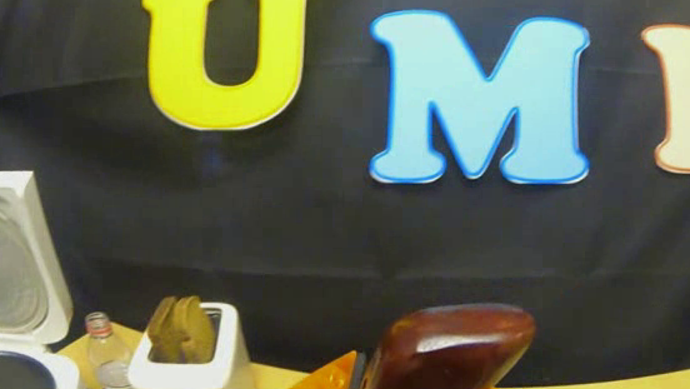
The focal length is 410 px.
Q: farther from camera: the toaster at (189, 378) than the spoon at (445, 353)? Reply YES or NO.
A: YES
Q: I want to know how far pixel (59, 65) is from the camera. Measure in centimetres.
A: 63.7 cm
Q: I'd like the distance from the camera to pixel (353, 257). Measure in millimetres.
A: 643 mm
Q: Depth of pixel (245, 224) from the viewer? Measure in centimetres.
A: 66.0 cm
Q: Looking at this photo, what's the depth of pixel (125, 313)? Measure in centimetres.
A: 71.5 cm
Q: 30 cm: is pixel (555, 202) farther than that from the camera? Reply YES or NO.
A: YES
